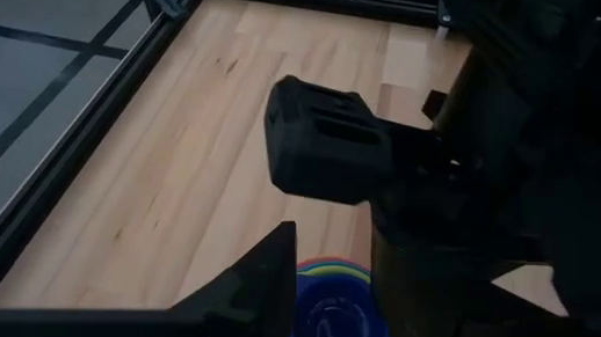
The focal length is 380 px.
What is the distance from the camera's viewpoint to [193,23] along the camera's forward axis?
47.1cm

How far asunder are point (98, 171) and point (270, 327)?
324 millimetres

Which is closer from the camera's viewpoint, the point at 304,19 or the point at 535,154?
the point at 535,154

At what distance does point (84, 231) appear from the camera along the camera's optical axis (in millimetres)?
301

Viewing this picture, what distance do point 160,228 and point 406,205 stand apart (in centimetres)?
23.5

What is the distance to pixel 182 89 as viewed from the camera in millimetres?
401

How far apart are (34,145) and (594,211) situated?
1.773 metres

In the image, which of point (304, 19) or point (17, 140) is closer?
point (304, 19)

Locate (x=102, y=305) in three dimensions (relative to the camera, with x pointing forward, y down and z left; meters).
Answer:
(0.268, 0.099, 0.142)

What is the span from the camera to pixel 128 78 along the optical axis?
39.0 cm

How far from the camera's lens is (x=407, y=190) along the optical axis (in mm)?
122

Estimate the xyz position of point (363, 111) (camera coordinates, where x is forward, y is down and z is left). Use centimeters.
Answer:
(12.7, -1.9, -2.1)

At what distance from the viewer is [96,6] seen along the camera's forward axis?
2051 millimetres

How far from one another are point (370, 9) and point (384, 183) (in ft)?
1.398

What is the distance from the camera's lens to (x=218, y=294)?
0.063 metres

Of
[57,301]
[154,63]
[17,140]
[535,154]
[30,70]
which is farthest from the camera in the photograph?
[30,70]

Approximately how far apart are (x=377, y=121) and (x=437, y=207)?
0.121 feet

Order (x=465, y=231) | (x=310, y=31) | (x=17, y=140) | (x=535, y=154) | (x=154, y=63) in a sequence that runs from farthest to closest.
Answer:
(x=17, y=140) → (x=310, y=31) → (x=154, y=63) → (x=465, y=231) → (x=535, y=154)

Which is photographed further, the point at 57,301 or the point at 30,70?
the point at 30,70

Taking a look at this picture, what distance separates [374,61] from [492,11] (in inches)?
12.42

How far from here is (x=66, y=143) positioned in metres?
0.336

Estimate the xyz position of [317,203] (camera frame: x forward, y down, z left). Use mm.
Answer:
(321, 30, -14)

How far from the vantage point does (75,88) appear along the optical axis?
1.659 meters
